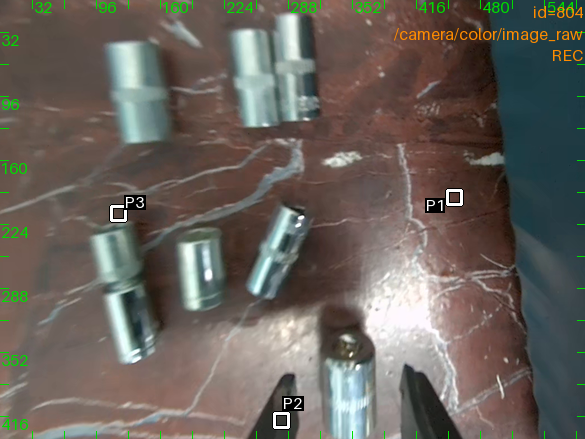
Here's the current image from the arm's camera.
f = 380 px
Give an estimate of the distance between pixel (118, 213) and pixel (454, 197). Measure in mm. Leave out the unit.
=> 103
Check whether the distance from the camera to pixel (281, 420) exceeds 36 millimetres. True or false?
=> True
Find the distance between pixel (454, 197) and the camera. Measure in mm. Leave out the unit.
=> 116
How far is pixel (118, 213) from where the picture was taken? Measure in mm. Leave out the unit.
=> 120
